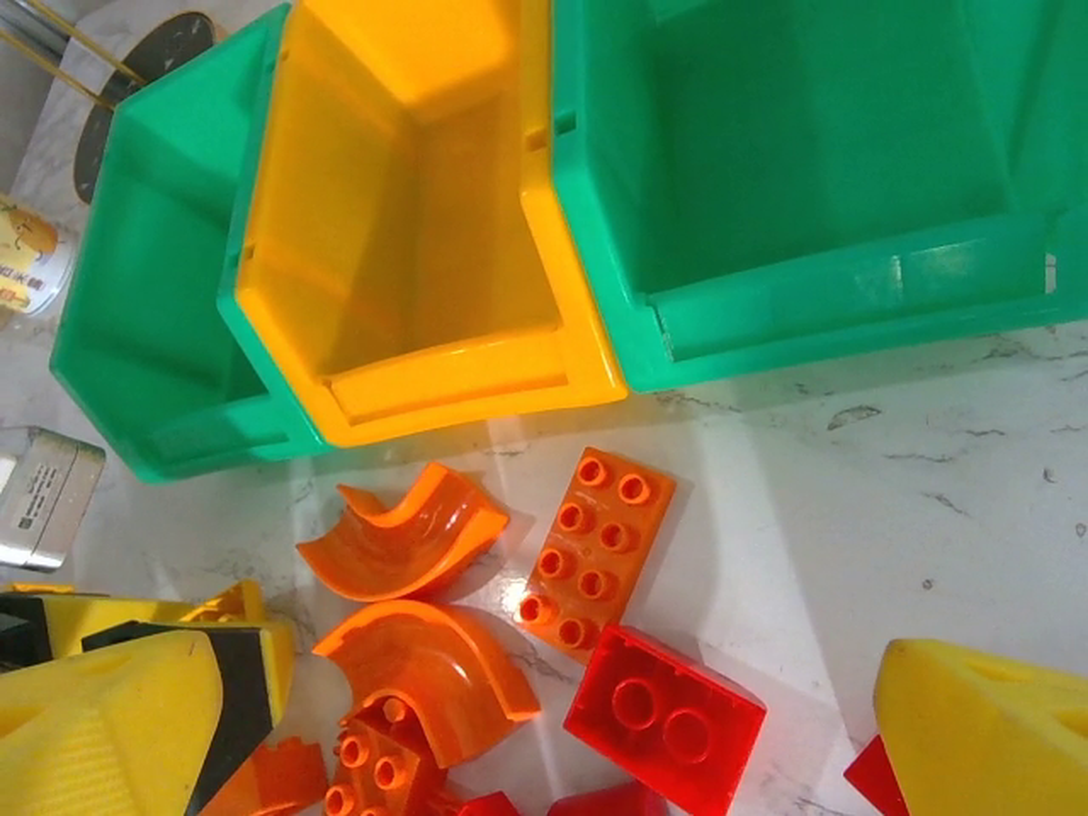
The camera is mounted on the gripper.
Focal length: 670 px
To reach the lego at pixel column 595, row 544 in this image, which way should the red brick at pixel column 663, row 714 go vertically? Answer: up
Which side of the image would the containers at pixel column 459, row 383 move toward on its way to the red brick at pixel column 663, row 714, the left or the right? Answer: right
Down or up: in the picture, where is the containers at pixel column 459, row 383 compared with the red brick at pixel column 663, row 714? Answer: up
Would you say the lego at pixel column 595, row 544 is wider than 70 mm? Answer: no
